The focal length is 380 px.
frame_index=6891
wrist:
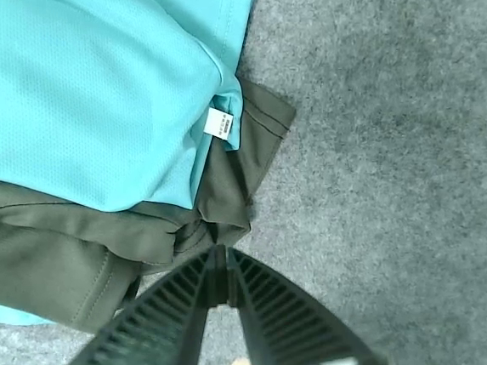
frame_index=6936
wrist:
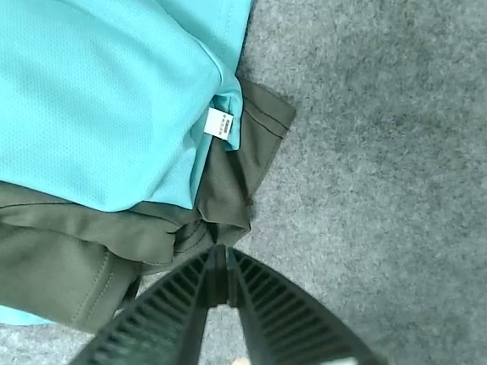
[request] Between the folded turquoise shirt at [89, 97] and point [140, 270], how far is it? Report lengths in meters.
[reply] 0.10 m.
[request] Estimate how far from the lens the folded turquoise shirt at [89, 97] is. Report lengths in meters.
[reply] 0.17 m.
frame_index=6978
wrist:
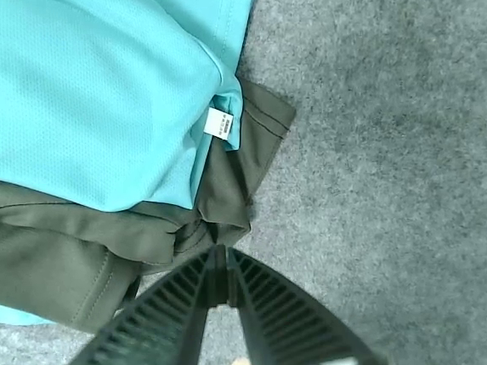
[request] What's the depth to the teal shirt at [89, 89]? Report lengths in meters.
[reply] 0.17 m.
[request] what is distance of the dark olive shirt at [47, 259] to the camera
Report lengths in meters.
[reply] 0.19 m.
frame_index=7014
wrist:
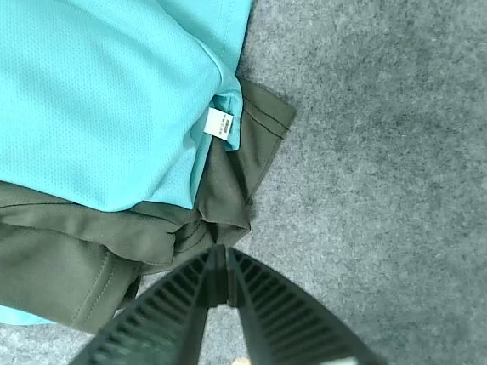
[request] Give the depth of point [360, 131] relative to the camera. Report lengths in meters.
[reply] 0.21 m.
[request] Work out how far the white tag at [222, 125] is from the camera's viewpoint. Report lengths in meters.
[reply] 0.19 m.
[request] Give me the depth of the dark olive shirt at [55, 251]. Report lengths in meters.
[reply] 0.19 m.
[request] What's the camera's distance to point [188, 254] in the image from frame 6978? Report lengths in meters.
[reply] 0.21 m.
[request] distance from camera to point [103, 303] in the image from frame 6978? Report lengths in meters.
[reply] 0.20 m.
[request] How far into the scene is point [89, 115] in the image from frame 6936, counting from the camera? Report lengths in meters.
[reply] 0.17 m.
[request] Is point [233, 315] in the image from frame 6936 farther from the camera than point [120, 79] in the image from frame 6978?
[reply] Yes.
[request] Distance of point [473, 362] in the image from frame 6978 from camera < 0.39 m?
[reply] Yes.
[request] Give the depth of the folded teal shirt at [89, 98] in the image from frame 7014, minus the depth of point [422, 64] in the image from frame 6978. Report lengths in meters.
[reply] -0.04 m.
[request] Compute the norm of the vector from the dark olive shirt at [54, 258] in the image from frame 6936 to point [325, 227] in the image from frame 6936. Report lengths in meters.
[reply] 0.14 m.
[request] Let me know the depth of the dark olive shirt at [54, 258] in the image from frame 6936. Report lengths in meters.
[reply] 0.19 m.
